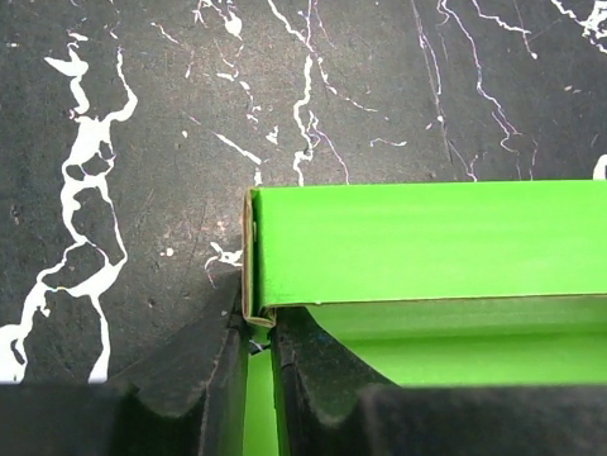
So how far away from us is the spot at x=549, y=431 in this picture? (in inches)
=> Estimated at 1.3 in.
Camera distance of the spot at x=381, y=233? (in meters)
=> Its depth is about 0.098 m.
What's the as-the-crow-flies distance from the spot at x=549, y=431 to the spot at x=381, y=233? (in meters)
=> It comes to 0.067 m.
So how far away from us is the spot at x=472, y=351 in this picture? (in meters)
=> Maybe 0.178 m.
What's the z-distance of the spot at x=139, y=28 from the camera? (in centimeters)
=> 18.2 cm, roughly.
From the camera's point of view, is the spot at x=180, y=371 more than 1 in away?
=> yes
